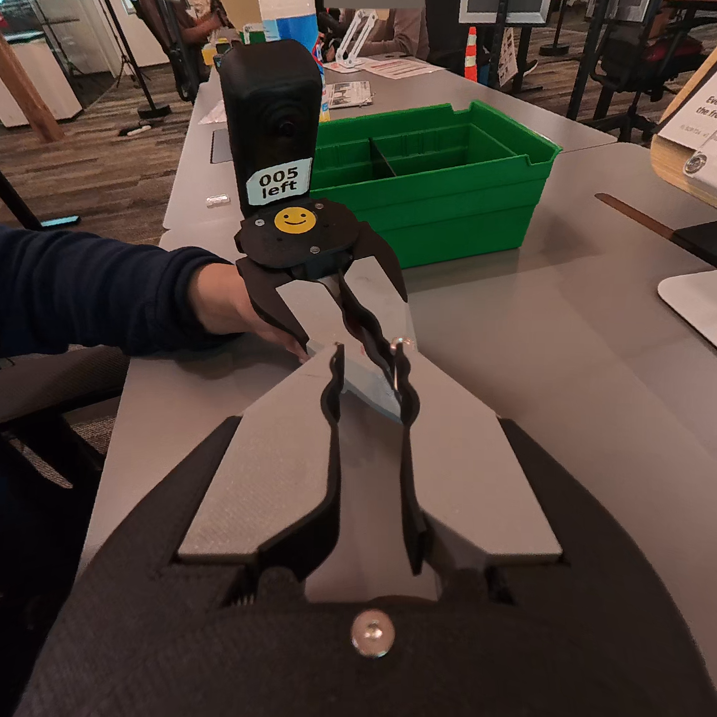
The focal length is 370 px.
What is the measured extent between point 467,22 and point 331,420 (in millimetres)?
1429

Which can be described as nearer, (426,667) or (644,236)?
(426,667)

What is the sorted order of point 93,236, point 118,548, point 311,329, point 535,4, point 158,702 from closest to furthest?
point 158,702 → point 118,548 → point 311,329 → point 93,236 → point 535,4

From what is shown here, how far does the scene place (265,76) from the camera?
17.0 cm

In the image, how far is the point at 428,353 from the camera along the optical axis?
12.58 inches

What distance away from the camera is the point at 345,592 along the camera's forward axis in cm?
19.5

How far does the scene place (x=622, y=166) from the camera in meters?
0.553

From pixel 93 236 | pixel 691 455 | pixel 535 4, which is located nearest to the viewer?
pixel 691 455

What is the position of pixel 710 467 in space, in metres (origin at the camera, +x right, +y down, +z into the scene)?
(0.225, 0.070, 0.221)

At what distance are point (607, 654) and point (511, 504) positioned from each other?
26 mm

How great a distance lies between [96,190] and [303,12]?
3.153 metres

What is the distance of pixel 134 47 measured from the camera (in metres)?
5.233

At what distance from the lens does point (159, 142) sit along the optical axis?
372.4 cm

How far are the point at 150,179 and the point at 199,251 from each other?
3347 millimetres

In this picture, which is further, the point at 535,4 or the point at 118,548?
the point at 535,4

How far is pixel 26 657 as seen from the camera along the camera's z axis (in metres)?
0.248

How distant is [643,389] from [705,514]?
3.76 inches

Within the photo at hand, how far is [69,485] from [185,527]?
1.315 meters

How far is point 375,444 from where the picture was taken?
261 millimetres

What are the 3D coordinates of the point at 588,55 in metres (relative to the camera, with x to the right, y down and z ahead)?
(0.519, -0.674, 0.847)

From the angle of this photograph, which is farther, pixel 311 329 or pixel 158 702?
pixel 311 329

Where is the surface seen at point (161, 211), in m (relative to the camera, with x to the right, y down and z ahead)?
(-1.297, -0.962, 2.555)

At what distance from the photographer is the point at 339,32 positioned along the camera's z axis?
1496mm
